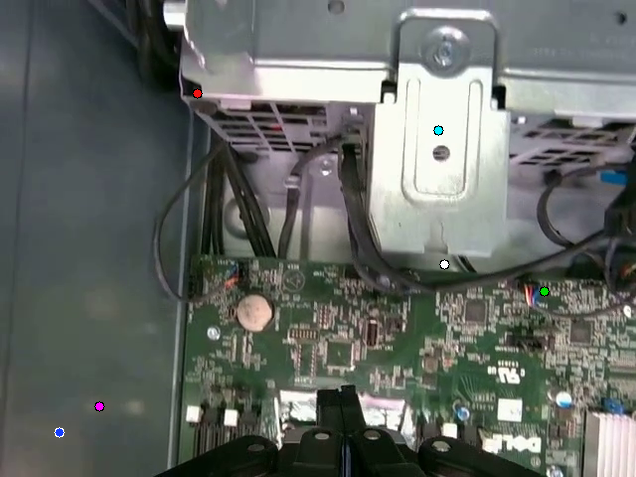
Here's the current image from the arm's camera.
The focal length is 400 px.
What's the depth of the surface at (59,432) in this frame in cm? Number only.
12.5

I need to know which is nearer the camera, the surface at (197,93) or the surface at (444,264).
surface at (197,93)

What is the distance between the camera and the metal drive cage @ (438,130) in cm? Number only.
14.0

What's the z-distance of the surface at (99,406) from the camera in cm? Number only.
14.8

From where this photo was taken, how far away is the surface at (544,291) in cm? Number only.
21.7

